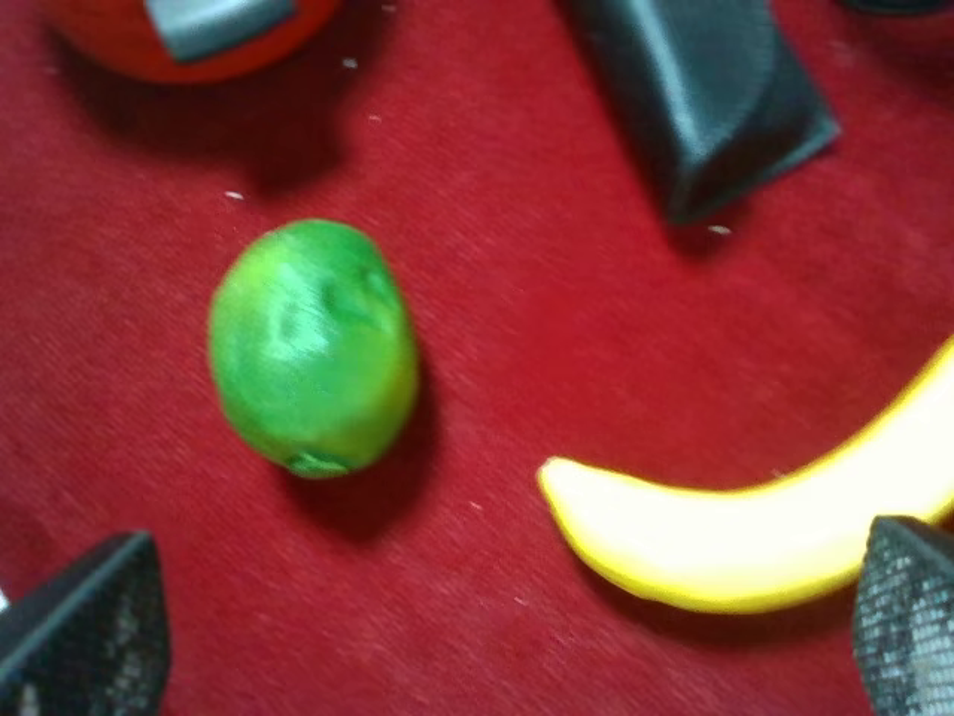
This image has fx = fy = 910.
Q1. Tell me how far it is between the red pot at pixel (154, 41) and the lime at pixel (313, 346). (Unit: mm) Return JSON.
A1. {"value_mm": 140}

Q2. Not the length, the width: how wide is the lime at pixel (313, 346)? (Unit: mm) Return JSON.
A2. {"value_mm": 61}

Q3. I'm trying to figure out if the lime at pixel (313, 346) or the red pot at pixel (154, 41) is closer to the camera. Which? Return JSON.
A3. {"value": "lime"}

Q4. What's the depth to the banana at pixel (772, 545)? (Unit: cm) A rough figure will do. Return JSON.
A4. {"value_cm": 26}

